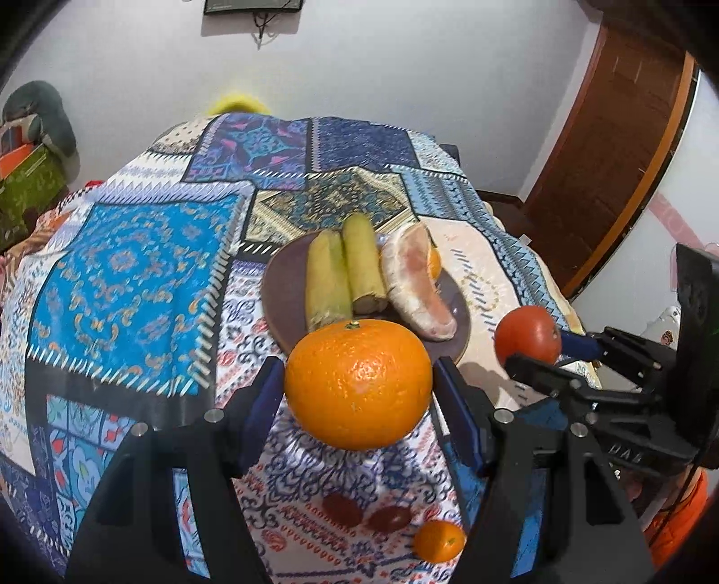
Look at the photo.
Of the brown plate and the orange at pixel [358, 380], the camera is closer to the orange.
The range from the camera to the peeled pomelo wedge is 224 millimetres.
Judging from the image, the peeled pomelo wedge is about 97 millimetres long.
